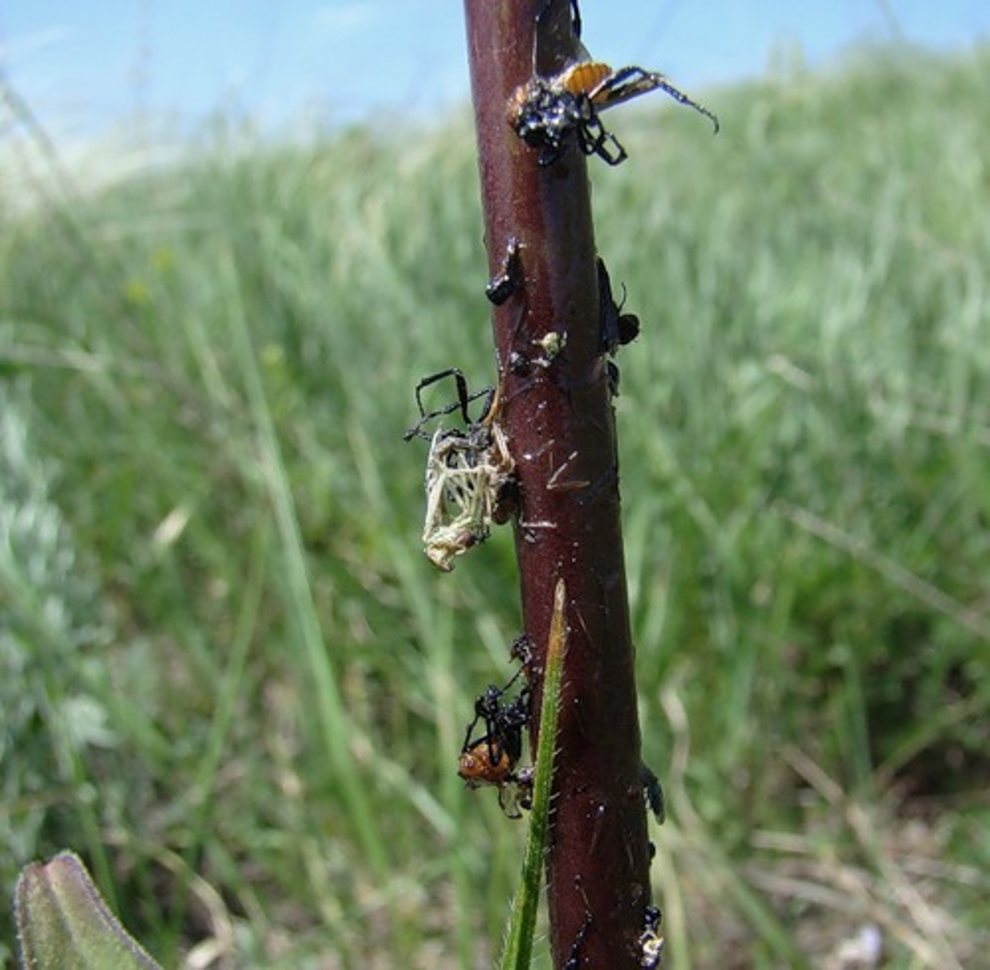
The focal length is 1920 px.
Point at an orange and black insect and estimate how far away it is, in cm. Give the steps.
Pixel: (499, 747)
Edge pixels: (497, 687), (509, 816)
Apparent span = sqrt((509 - 497)^2 + (816 - 687)^2) = 130 px
True span ≈ 1.1 cm
Distance from the camera = focal length * true span / apparent span = 1920 * 1.1 / 130 = 16.2 cm
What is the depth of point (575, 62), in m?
0.14
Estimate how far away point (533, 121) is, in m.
0.13
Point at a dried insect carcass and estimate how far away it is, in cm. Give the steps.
Pixel: (464, 474)
Edge pixels: (448, 571), (462, 375)
Apparent span = sqrt((462 - 448)^2 + (571 - 375)^2) = 196 px
True span ≈ 1.5 cm
Distance from the camera = focal length * true span / apparent span = 1920 * 1.5 / 196 = 14.7 cm
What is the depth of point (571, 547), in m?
0.14
